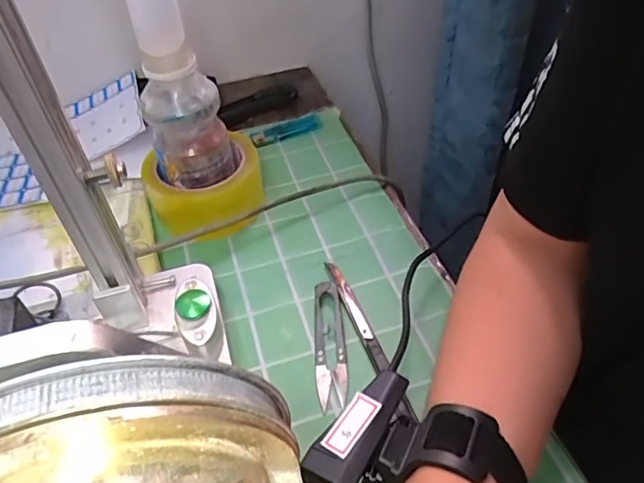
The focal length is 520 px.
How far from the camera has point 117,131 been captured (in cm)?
55.7

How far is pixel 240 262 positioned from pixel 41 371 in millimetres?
302

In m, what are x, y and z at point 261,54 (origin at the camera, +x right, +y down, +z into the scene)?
(-0.072, -0.225, 0.631)

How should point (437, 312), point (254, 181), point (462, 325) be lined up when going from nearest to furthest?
point (462, 325) < point (437, 312) < point (254, 181)

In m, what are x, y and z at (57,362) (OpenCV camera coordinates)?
(-0.071, 0.033, 0.142)

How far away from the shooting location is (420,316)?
0.393 metres

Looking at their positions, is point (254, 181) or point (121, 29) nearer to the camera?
point (254, 181)

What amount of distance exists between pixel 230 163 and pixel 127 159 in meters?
0.157

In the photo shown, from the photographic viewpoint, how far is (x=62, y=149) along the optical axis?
288mm

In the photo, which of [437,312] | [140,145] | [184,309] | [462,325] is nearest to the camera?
[462,325]

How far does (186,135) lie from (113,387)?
0.304m

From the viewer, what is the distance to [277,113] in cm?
58.4

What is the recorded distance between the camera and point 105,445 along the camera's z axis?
141mm

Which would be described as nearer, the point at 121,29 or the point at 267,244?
the point at 267,244

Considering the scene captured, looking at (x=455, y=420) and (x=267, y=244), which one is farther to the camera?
(x=267, y=244)

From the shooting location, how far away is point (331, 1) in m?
0.630

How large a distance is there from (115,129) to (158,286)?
24.1cm

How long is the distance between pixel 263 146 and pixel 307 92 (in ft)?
0.344

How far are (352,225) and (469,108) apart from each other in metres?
0.288

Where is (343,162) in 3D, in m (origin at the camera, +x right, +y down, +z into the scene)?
(0.021, -0.079, 0.525)

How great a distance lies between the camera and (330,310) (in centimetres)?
40.2

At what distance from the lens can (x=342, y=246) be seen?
0.449 m

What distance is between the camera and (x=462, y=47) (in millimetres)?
610
